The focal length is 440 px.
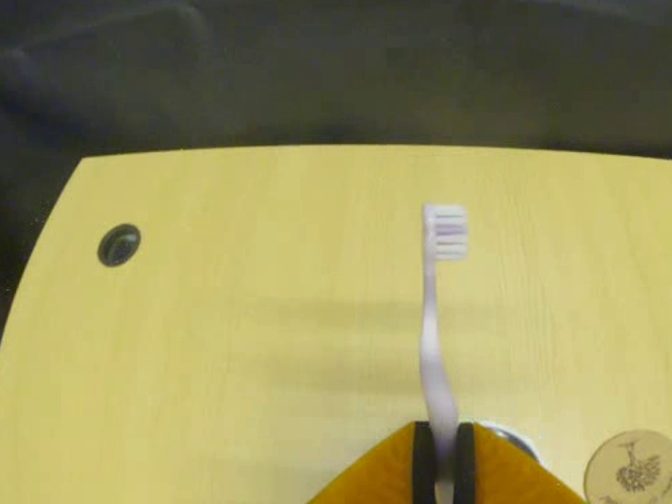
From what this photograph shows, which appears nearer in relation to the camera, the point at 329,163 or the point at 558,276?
the point at 558,276

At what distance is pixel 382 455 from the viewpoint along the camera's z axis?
0.377ft

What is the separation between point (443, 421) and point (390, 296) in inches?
11.60

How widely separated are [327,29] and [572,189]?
384 mm

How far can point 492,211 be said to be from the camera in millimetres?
463

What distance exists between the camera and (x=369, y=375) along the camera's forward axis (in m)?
0.379

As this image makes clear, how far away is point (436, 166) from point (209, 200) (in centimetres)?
28.5

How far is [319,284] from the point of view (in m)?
0.437

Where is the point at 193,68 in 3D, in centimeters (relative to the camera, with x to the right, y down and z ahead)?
(-21.9, -28.9, 54.5)

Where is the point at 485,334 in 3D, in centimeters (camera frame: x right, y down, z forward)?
(13.9, 9.1, 38.5)

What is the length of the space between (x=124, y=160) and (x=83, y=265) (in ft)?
0.636

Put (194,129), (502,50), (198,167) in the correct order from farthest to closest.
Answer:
(194,129) > (198,167) > (502,50)

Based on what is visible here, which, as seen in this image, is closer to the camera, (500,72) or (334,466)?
(334,466)

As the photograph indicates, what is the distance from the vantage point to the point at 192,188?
0.532 metres

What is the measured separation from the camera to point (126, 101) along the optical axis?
1.971 ft

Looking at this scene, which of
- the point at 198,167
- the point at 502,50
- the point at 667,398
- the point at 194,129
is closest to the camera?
the point at 667,398

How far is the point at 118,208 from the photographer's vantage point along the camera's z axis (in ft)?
1.725

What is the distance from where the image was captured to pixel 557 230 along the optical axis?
43.8cm

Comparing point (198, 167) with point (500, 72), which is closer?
point (500, 72)

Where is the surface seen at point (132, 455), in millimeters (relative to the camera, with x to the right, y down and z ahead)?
(-216, 225, 350)

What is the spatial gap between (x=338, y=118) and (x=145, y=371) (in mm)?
442

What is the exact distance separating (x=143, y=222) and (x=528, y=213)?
470 millimetres

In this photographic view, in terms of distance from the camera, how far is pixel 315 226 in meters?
0.478
